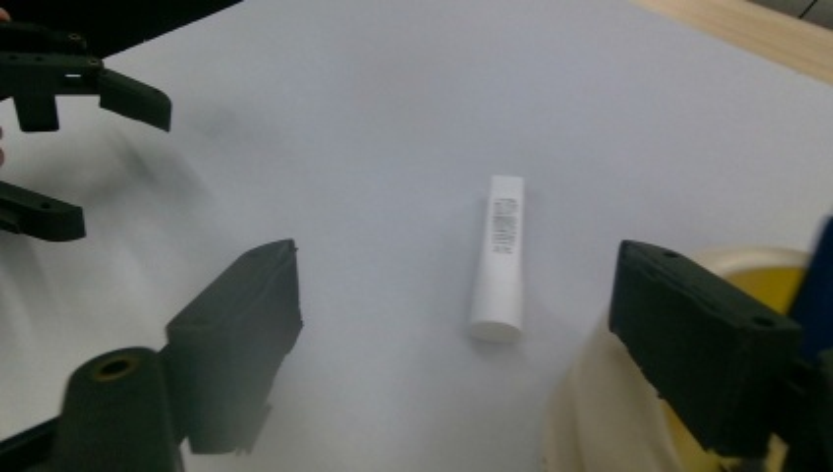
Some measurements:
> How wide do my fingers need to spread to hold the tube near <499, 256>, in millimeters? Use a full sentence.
The true width of the tube near <499, 256> is 20 millimeters.
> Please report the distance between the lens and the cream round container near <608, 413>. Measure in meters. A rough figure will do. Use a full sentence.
The distance from the camera to the cream round container near <608, 413> is 0.10 meters.
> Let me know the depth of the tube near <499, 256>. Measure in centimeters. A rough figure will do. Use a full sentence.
Along the camera's viewing axis, the tube near <499, 256> is 21 centimeters out.
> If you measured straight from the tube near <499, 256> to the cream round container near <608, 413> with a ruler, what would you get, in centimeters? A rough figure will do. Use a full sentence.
Measured in 3D, the distance from the tube near <499, 256> to the cream round container near <608, 413> is 11 centimeters.
